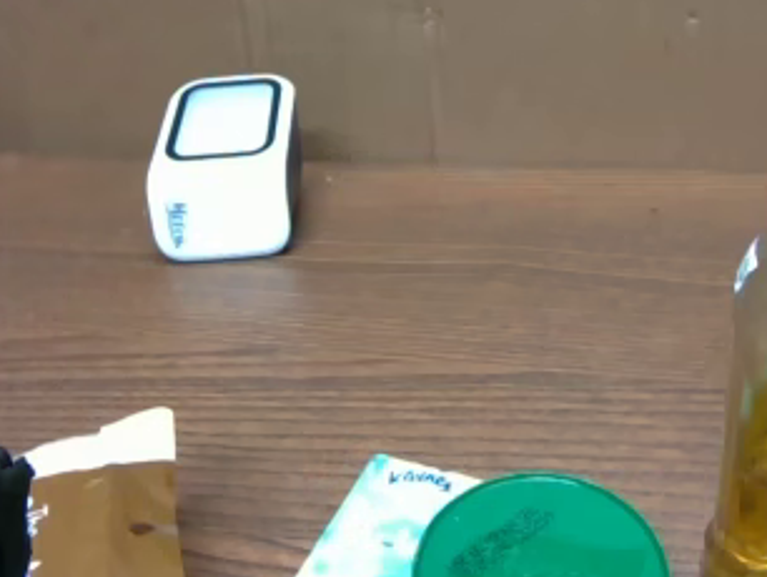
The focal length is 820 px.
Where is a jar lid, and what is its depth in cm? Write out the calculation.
Location: (540, 560)
Edges: (414, 561), (665, 561)
Size in the image = 665 − 414 = 251 px
Real size ≈ 6.4 cm
Depth = focal length × real size / size in the image = 820 × 6.4 / 251 = 20.9 cm
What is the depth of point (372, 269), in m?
0.512
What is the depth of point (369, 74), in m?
0.639
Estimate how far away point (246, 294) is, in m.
0.494
